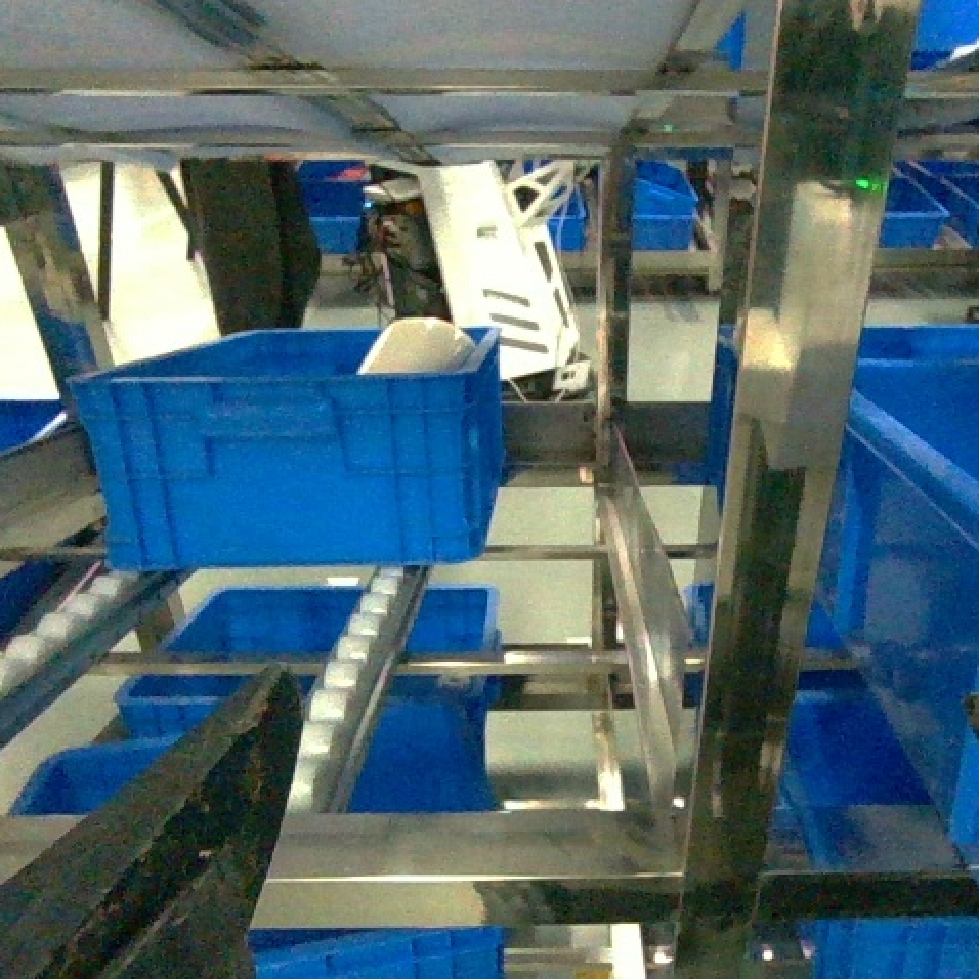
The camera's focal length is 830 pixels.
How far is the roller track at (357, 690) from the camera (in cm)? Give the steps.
Actual size ≈ 4.4 cm
Edges: (320, 677), (382, 699)
Size in pixels = √((382 - 320)² + (699 - 677)²) = 66 px
Distance from the camera = focal length · actual size / size in pixels = 830 · 4.4 / 66 = 55.3 cm
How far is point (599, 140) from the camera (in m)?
0.75
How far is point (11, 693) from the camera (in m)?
0.55
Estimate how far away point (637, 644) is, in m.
0.64
